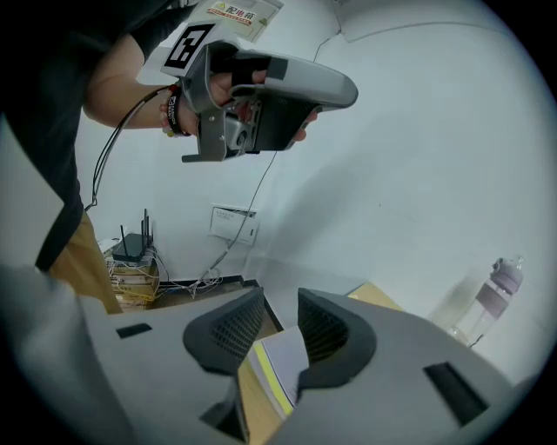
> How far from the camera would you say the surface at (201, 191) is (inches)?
In camera coordinates, the surface at (201, 191) has a depth of 26.8in.
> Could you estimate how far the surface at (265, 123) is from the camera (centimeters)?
The surface at (265, 123) has a depth from the camera of 12.3cm.
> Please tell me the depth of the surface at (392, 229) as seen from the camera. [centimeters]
In this image, the depth of the surface at (392, 229) is roughly 36.8cm.
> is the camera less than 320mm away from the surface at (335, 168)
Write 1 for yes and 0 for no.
0
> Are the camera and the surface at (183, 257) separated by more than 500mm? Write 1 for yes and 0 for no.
1
